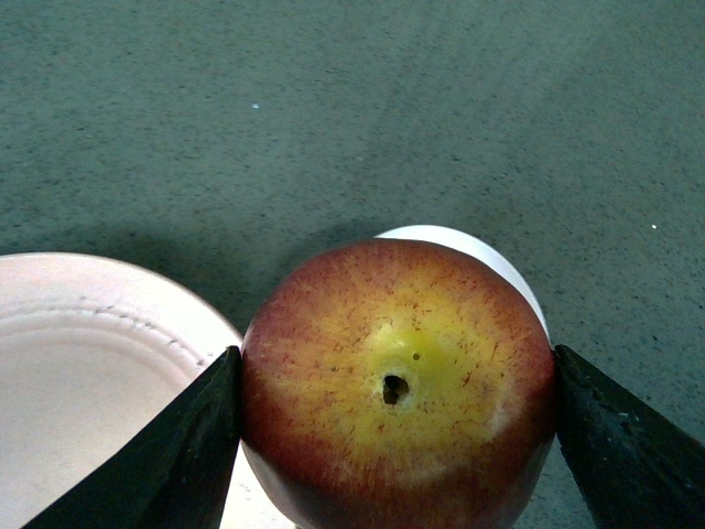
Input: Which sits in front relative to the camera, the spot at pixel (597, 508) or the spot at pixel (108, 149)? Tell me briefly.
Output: The spot at pixel (597, 508), it seems.
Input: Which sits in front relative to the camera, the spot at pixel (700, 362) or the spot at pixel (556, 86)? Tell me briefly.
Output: The spot at pixel (700, 362), it seems.
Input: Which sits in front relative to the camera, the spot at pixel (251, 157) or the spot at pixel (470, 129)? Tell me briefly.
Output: The spot at pixel (251, 157), it seems.
